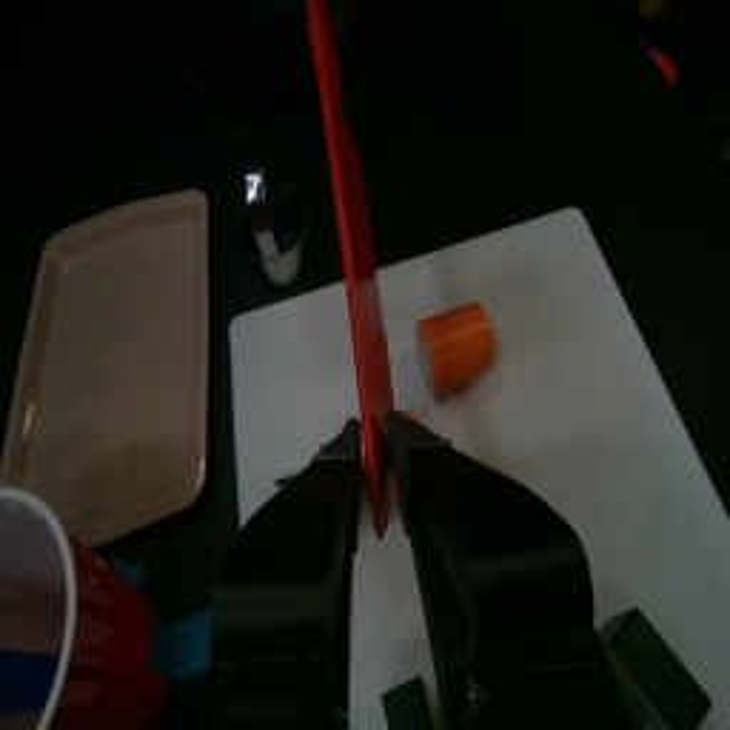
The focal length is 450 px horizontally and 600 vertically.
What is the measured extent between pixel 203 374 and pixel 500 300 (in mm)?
211

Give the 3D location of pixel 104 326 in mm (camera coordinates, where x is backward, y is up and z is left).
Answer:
(-346, 26, 204)

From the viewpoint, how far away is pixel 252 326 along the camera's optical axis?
1.082 feet

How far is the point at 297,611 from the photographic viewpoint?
70mm

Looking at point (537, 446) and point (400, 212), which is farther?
point (400, 212)

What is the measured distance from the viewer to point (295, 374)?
0.311 metres

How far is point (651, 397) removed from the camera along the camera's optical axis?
27.6cm

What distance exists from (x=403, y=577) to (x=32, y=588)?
194 mm

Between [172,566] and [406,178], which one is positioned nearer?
[172,566]

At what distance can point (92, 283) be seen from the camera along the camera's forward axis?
14.33 inches

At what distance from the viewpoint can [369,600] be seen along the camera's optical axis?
9.90 inches

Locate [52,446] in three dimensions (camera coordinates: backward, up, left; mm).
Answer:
(-312, -40, 221)

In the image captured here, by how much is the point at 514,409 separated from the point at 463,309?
0.059 meters

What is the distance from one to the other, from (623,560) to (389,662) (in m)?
0.135

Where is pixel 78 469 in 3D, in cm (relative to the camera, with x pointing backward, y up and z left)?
(-30.4, -5.1, 19.7)

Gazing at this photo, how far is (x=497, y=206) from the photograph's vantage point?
1.135ft

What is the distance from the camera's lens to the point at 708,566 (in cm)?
23.9

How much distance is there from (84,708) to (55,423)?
0.199m

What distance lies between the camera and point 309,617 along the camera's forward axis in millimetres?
70

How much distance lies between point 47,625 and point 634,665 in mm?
281
